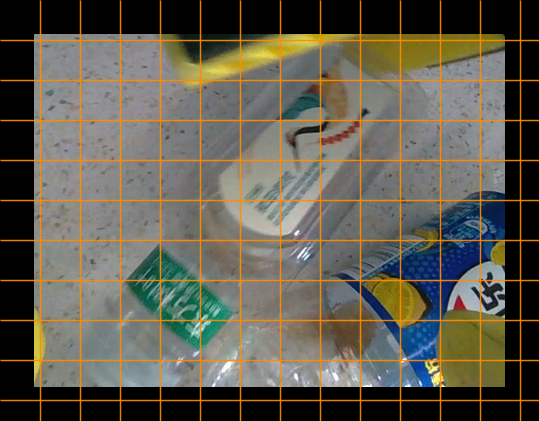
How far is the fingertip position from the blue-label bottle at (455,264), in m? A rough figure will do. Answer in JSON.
{"result_m": 0.10}

